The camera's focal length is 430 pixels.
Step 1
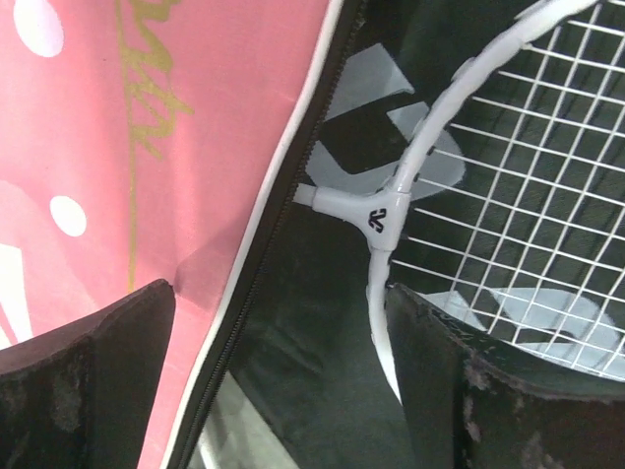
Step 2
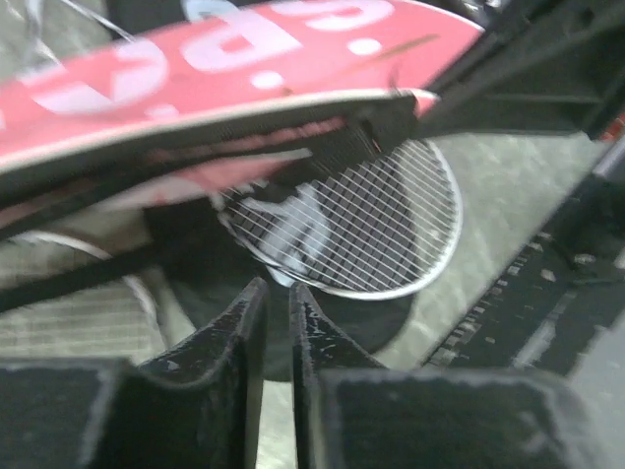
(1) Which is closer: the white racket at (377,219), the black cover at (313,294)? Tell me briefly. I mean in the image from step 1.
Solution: The white racket.
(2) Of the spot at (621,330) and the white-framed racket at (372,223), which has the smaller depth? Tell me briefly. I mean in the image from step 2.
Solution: Should be the white-framed racket at (372,223).
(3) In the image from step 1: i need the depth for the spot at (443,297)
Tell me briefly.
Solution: Somewhere near 0.165m.
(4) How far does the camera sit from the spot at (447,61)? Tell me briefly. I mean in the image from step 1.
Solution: 0.134m or so.
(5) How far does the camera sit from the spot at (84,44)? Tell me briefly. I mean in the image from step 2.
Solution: 0.354m from the camera.
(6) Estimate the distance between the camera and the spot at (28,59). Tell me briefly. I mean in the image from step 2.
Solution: 0.338m, roughly.
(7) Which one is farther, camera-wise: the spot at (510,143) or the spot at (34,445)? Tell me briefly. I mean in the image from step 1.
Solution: the spot at (510,143)
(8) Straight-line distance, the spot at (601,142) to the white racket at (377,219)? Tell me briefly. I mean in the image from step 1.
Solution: Roughly 0.071m in a straight line.
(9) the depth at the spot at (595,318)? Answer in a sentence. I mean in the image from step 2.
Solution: The depth is 0.452m.
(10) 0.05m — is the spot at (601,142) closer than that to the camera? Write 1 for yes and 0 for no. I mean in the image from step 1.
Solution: 0
